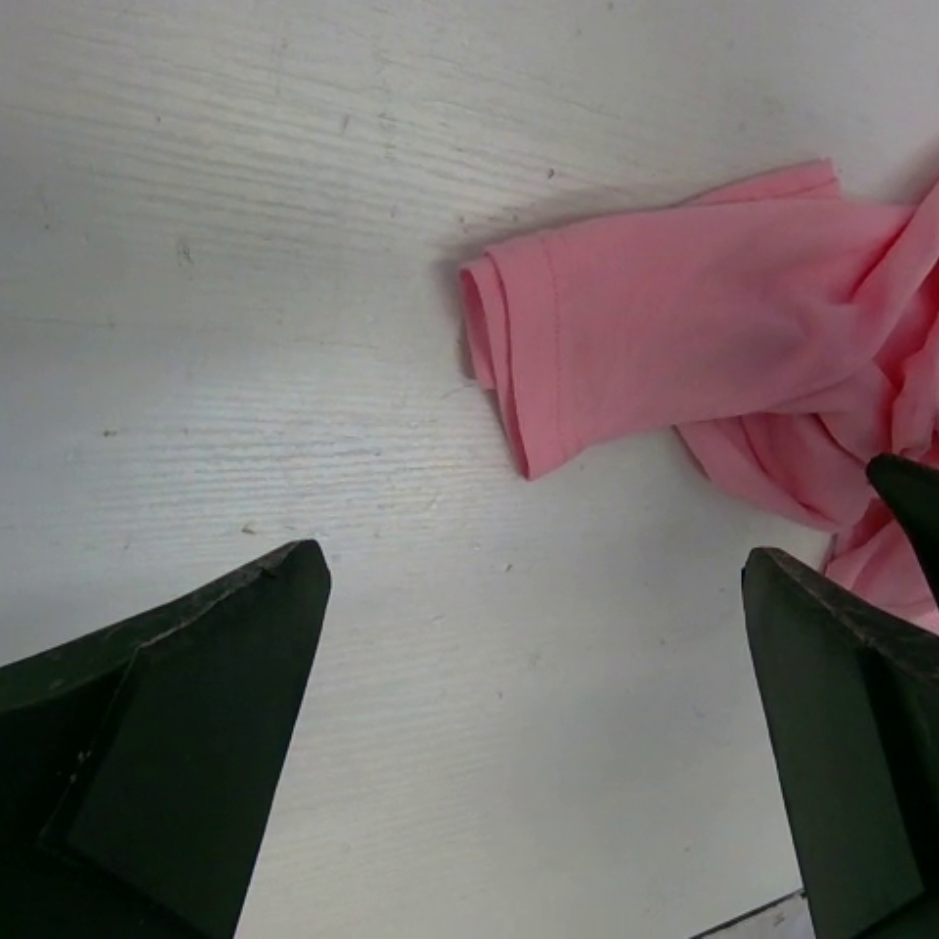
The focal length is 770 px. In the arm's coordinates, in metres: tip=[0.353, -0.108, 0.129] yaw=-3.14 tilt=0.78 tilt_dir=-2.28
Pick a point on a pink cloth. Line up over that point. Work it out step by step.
Pink cloth: at (779, 317)
Where the gripper would land: (350, 435)
Gap right in the image ≈ 0.154 m
Gap up in the image ≈ 0.029 m
Image right, in the arm's axes = (cos(yaw), sin(yaw)) = (cos(-3.14), sin(-3.14)) = (-1.000, -0.002)
Image up, in the arm's axes = (-sin(yaw), cos(yaw)) = (0.002, -1.000)
Move = gap right × image right + gap up × image up = 0.154 × (-1.000, -0.002) + 0.029 × (0.002, -1.000) = (-0.154, -0.029) m
Goal = tip + move = (0.353, -0.108) + (-0.154, -0.029) = (0.199, -0.137) m
Length of the move = √((-0.154)² + (-0.029)²) = 0.157 m
Lined up before the move (within 0.02 m)? 0.157 ≥ 0.02, so no
